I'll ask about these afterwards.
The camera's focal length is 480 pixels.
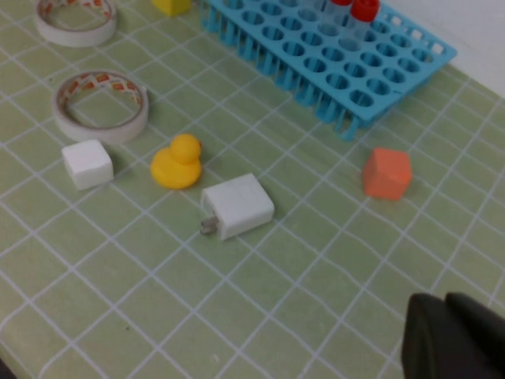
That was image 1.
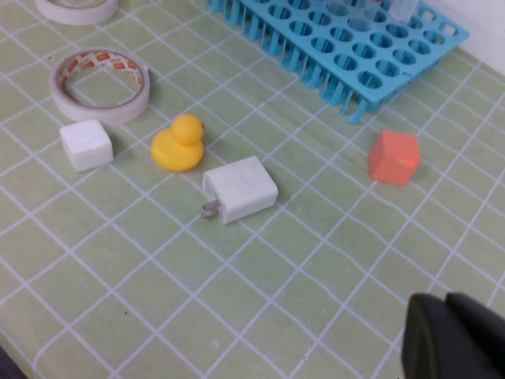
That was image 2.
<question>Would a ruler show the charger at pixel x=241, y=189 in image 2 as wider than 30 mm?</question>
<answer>Yes</answer>
